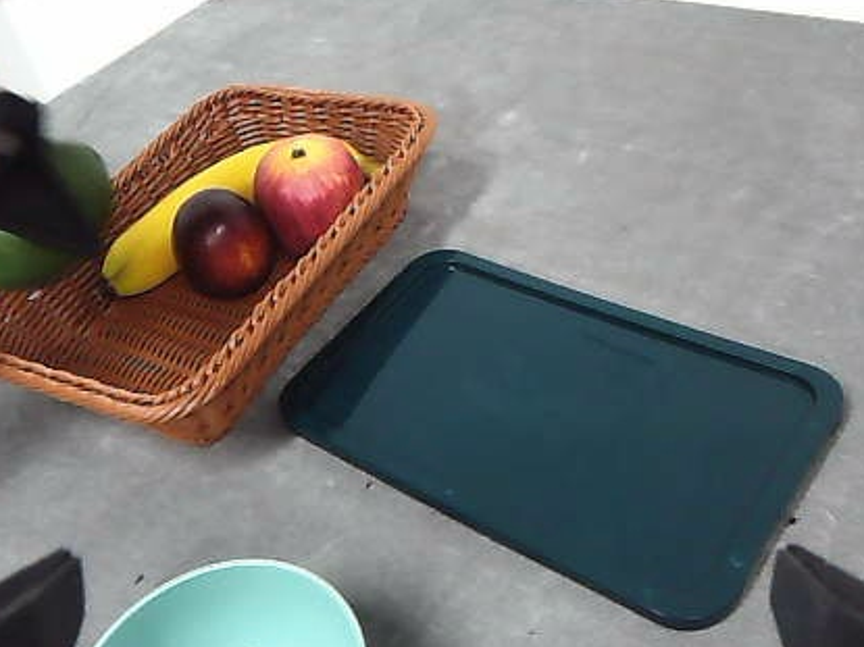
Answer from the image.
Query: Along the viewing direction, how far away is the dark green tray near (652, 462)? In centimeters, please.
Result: I'd say 45.8 cm.
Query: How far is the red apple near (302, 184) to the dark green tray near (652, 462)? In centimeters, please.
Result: About 26.7 cm apart.
